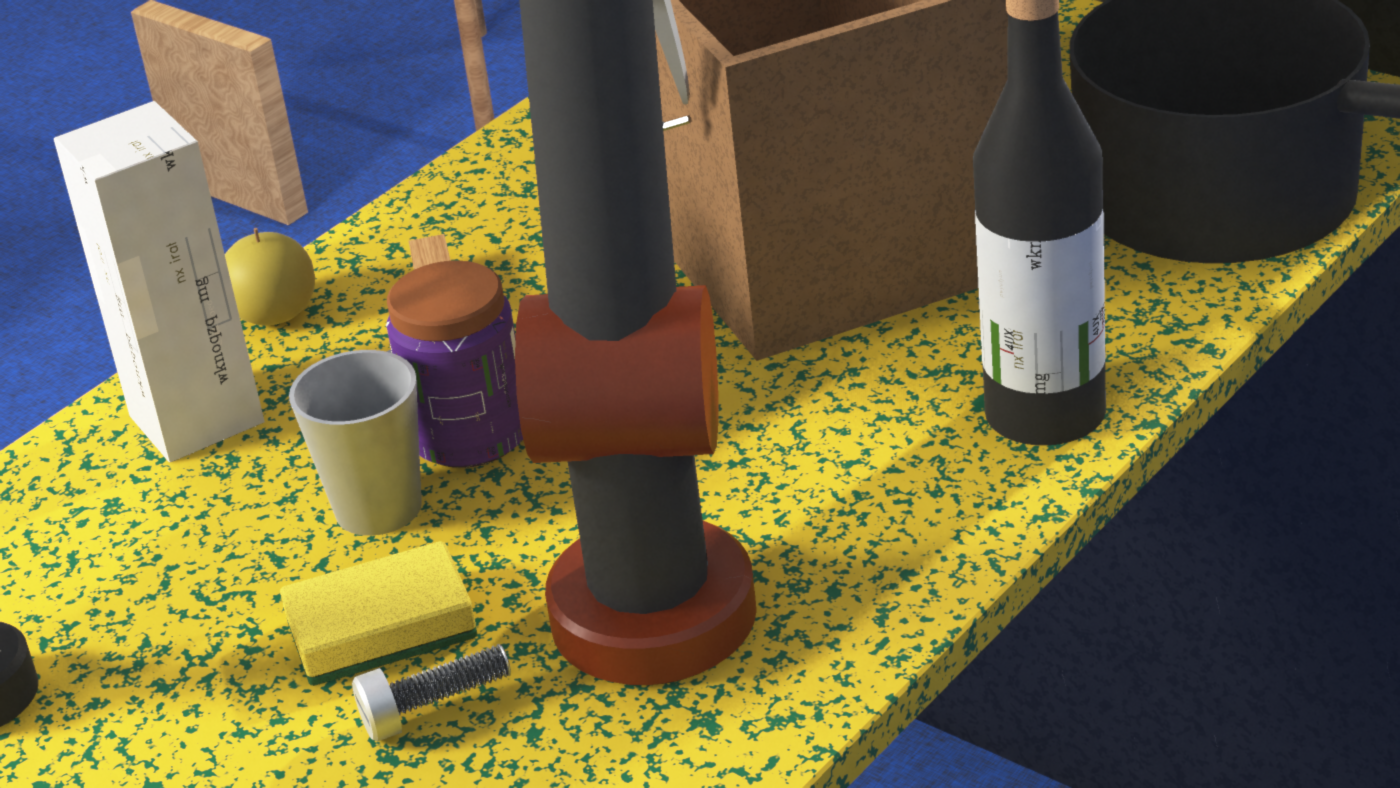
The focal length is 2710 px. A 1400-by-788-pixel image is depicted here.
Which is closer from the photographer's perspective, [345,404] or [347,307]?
[345,404]

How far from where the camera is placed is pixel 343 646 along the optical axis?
1553mm

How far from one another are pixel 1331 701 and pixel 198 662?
116.8cm

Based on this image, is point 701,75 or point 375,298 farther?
point 375,298

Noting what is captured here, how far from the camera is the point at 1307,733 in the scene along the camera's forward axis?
2.42m

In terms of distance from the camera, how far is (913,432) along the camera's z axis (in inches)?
67.06

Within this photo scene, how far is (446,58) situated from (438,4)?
0.593ft

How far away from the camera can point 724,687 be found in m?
1.53

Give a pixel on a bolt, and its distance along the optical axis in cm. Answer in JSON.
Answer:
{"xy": [422, 689], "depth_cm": 151.2}

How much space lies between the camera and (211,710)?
1554 mm

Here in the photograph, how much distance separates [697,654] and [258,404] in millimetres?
405

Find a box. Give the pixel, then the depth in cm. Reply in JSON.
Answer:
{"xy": [161, 278], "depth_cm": 168.8}

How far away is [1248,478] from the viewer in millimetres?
2306

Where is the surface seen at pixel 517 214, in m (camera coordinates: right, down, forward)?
(-0.132, -0.130, 1.965)

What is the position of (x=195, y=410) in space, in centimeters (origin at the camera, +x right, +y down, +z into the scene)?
(-32.5, 1.1, 174.8)

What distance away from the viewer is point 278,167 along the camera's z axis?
11.953 feet

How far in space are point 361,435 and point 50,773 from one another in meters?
0.27

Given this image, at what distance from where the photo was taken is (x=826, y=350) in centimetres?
178.6
